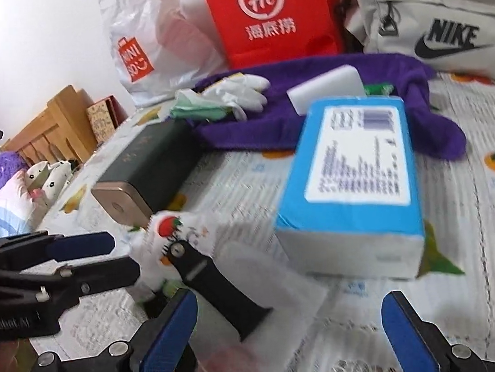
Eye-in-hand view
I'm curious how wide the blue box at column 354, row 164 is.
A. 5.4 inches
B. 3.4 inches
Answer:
B
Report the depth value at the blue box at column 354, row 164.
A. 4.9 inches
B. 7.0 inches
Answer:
B
